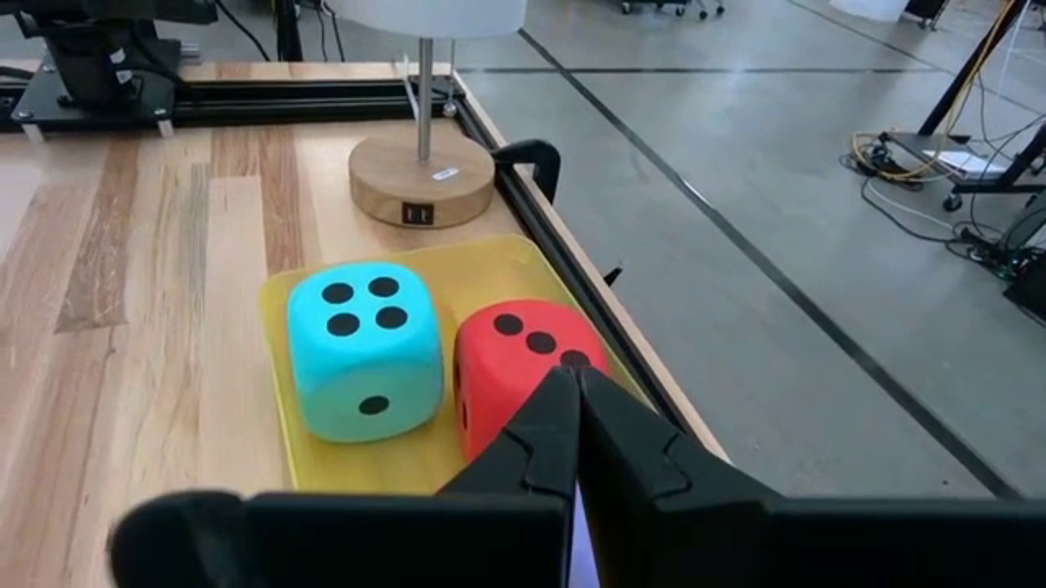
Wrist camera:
Q: Nudge the red die @ (525, 335) a little rightward in the picture: are the cyan die @ (362, 309) and the red die @ (525, 335) then closer together or further apart?
A: further apart
Q: Suppose the robot is aiming for the cyan die @ (362, 309) but is positioned above the red die @ (525, 335) by mistake. To fix this, should it move right or left?
A: left
